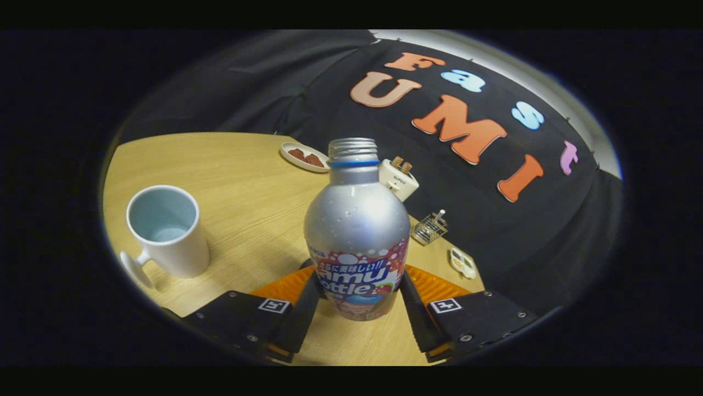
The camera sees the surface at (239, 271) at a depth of 0.183 m.
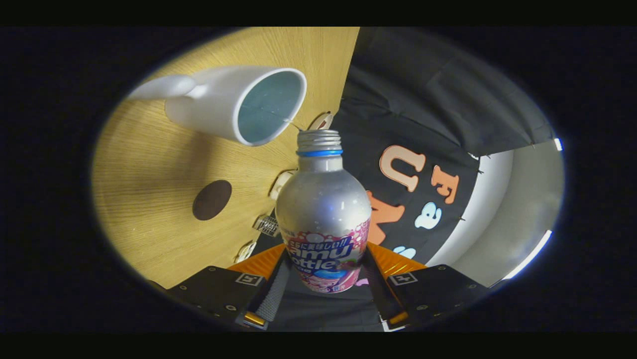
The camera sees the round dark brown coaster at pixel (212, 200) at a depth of 0.264 m.
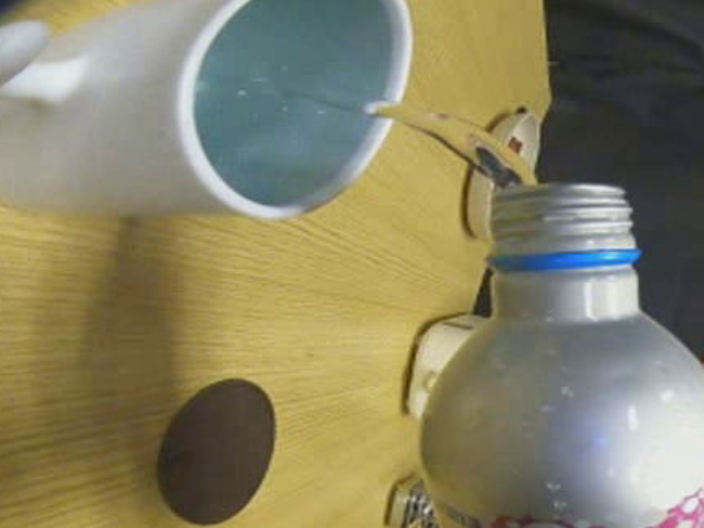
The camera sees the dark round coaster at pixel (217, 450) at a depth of 0.304 m.
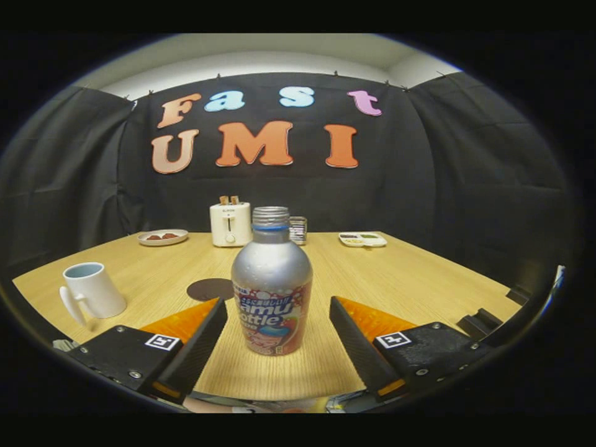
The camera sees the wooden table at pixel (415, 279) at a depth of 0.386 m.
